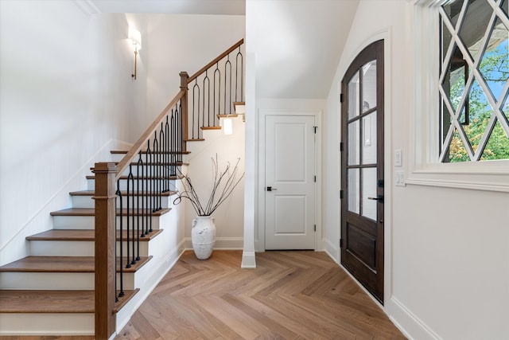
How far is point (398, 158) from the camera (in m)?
1.758
